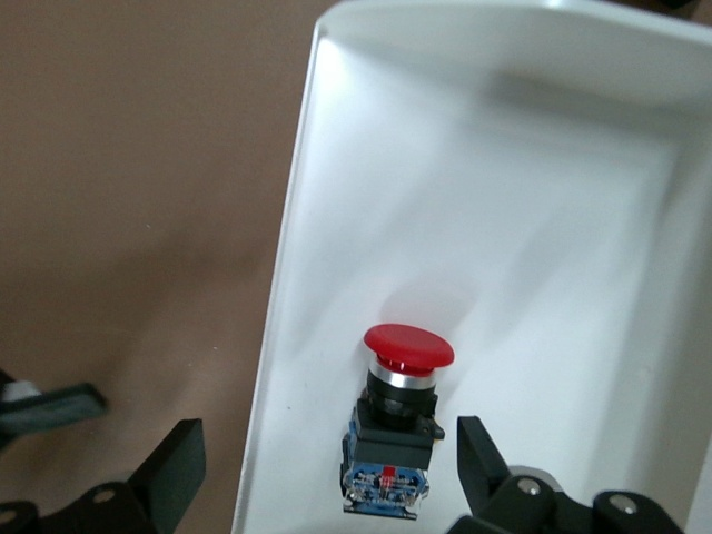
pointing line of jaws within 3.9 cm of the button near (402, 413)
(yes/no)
Yes.

